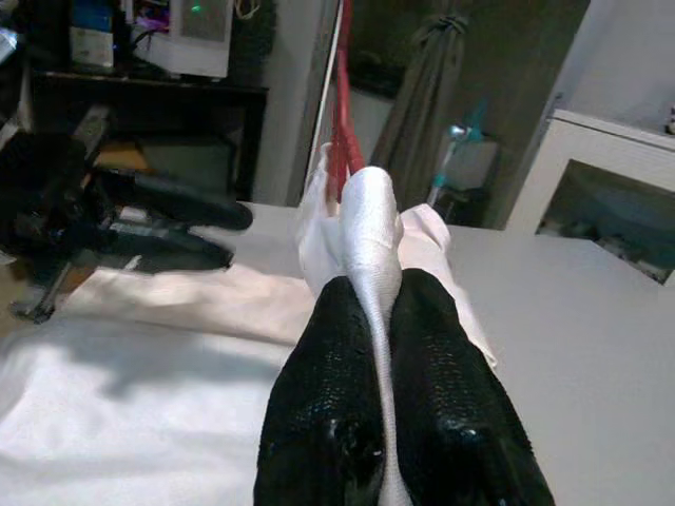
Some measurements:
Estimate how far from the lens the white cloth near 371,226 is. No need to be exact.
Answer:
Around 9 centimetres
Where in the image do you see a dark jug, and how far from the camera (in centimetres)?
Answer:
I can't spot any dark jug.
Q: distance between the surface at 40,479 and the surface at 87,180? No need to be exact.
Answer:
Around 13 centimetres
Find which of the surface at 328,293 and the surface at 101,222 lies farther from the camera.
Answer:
The surface at 101,222
